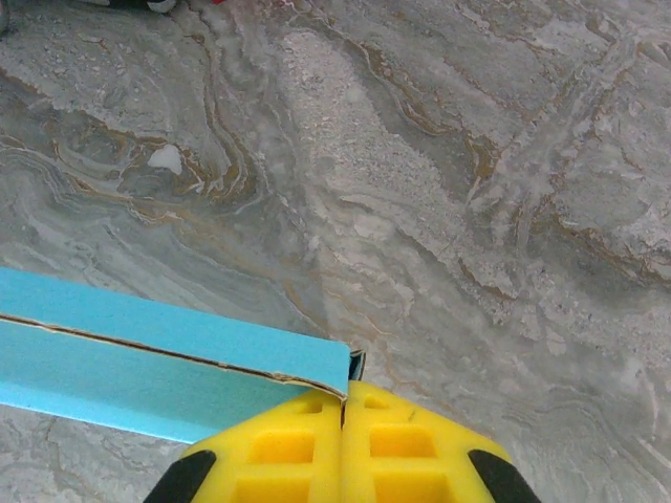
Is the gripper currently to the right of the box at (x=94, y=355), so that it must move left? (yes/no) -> Yes.
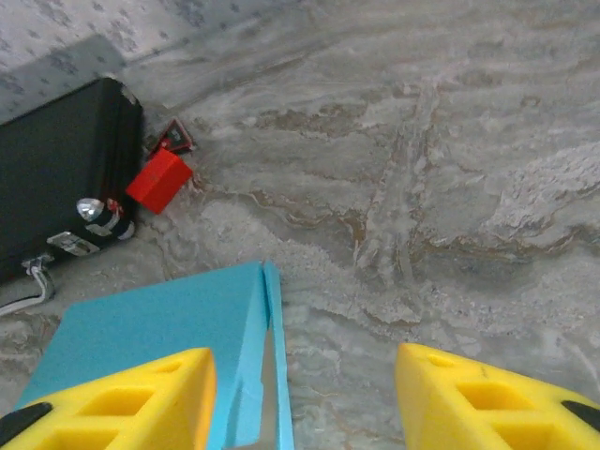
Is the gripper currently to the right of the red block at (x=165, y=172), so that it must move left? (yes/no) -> Yes.
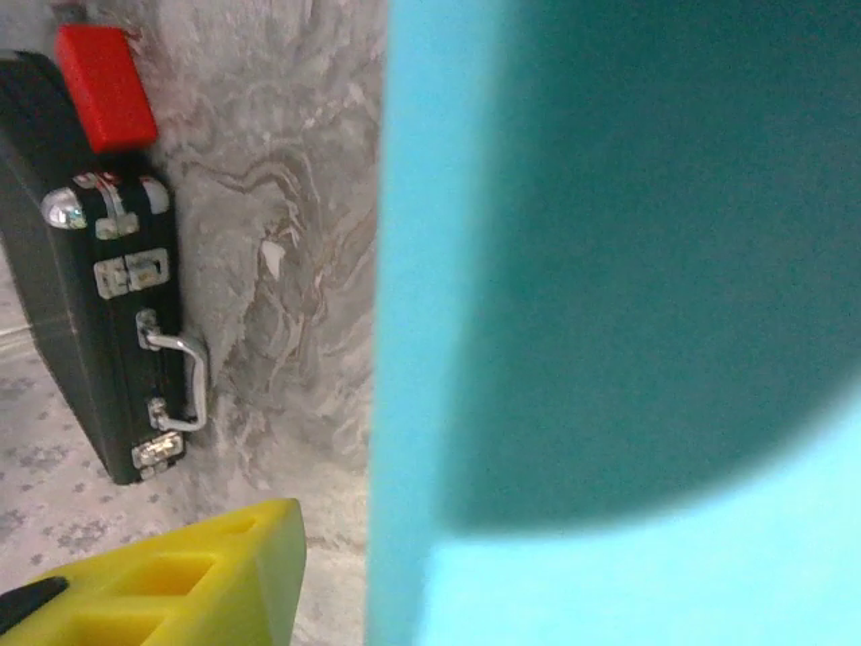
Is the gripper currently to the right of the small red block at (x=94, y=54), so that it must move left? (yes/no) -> Yes.
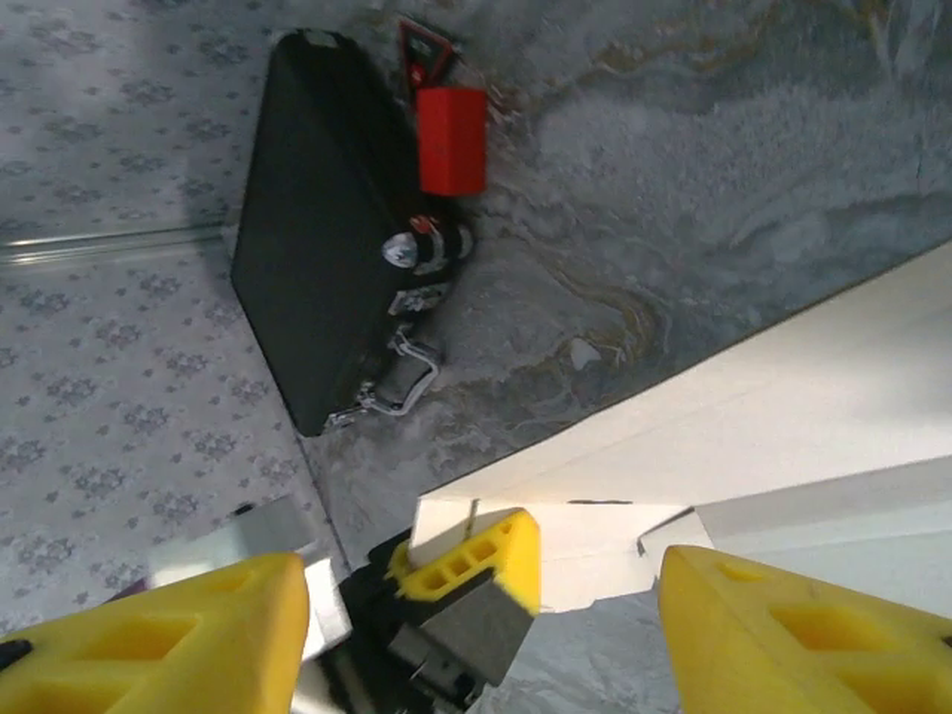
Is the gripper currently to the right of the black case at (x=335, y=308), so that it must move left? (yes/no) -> Yes.
